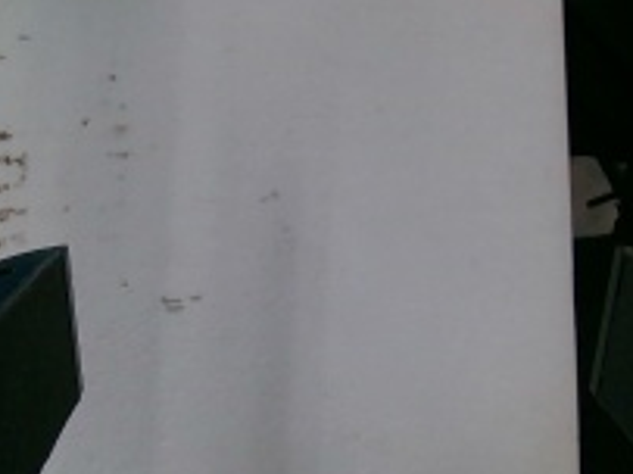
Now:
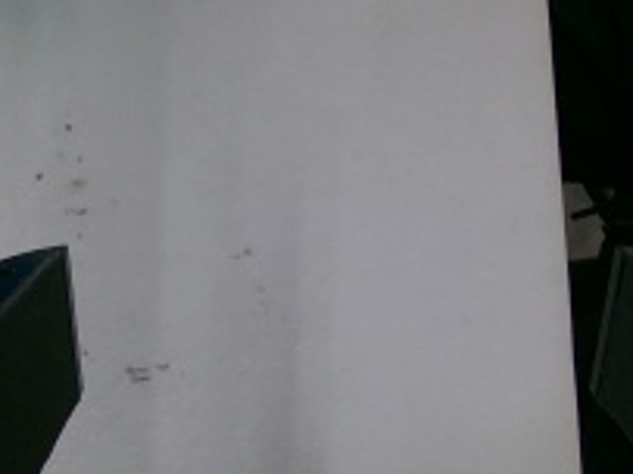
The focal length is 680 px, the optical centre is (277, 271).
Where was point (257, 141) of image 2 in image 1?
[286, 95]
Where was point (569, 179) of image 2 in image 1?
[578, 153]
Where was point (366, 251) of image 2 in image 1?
[384, 198]
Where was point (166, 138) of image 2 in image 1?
[203, 90]
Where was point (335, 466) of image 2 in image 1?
[350, 394]
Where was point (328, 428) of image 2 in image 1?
[345, 360]
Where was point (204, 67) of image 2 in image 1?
[239, 25]
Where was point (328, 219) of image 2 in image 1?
[351, 168]
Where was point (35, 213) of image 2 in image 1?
[81, 156]
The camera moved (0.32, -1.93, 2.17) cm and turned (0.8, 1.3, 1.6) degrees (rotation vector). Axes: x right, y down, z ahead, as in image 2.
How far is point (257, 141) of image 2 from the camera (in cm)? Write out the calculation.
In image 1: (286, 95)
Lens distortion: small
With the camera's turn undone = (286, 95) rotated by (-0.8, -1.3, -1.6) degrees = (266, 105)
Parallax in y = 105 - 141 = -36 px
Pixels from centre = 105 - 271 = -166 px
Depth = (focal length * move down - pixels from centre * move ahead) / parallax = (680 * (-1.93) - (-166) * 2.17) / (-36) = (-1312.4 - (-360.22)) / (-36) = -952.18 / (-36) = 26.4 cm
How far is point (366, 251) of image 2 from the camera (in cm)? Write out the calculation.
In image 1: (384, 198)
Lens distortion: small
With the camera's turn undone = (384, 198) rotated by (-0.8, -1.3, -1.6) degrees = (366, 205)
Parallax in y = 205 - 251 = -46 px
Pixels from centre = 205 - 271 = -66 px
Depth = (focal length * move down - pixels from centre * move ahead) / parallax = (680 * (-1.93) - (-66) * 2.17) / (-46) = (-1312.4 - (-143.22)) / (-46) = -1169.18 / (-46) = 25.4 cm
